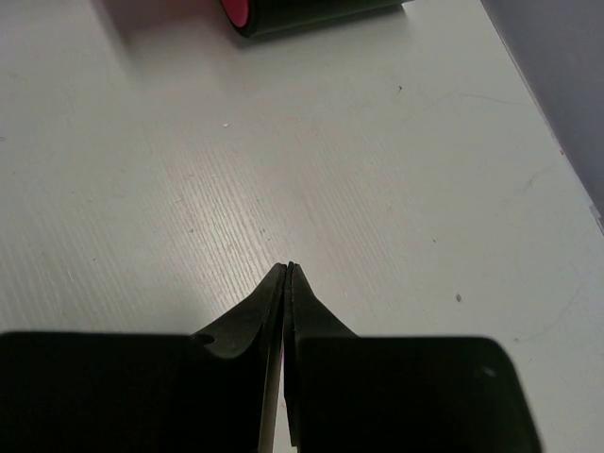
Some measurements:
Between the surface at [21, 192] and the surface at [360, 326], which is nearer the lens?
The surface at [21, 192].

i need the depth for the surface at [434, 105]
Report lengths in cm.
37.2 cm.

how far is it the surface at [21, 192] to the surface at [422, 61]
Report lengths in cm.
37.1 cm.

